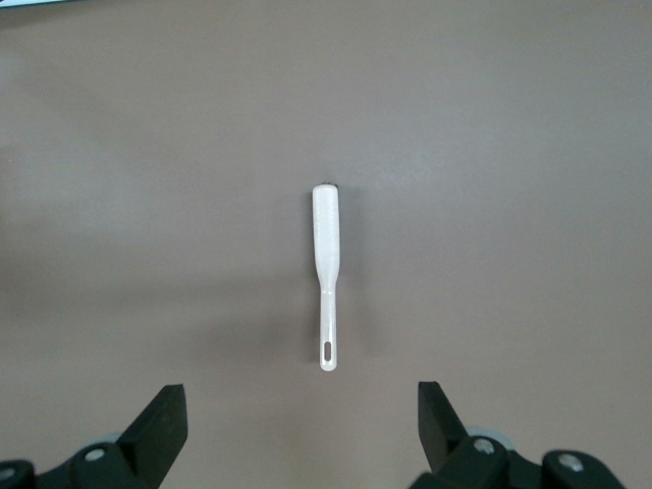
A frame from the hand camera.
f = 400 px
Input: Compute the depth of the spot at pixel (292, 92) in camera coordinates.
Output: 62.2 cm.
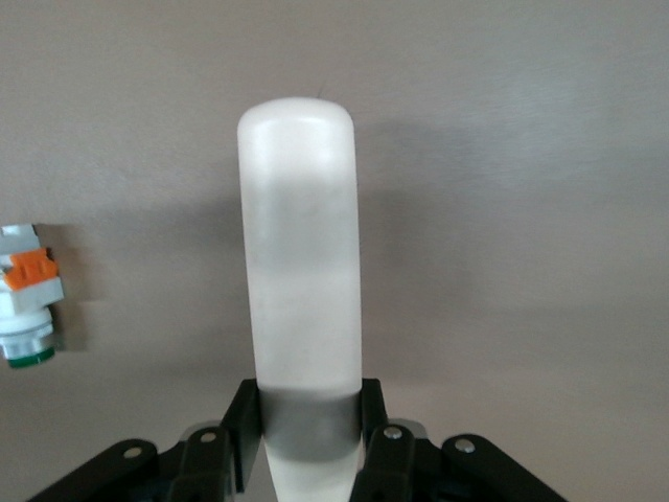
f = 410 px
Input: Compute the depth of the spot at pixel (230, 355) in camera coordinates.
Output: 24.6 cm.
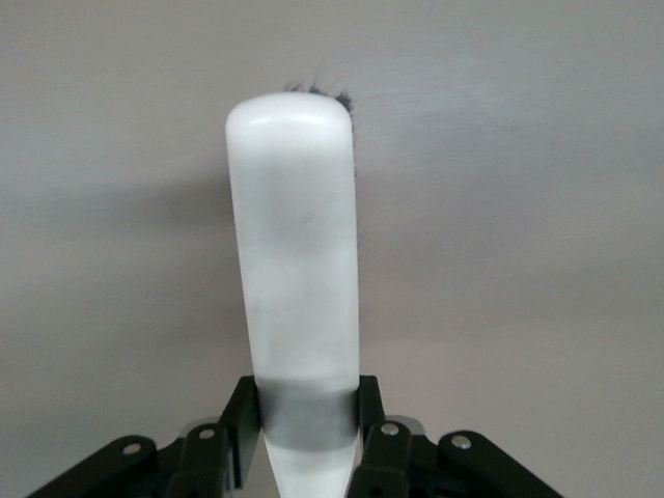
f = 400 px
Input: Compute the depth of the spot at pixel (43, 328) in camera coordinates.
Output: 27.8 cm.
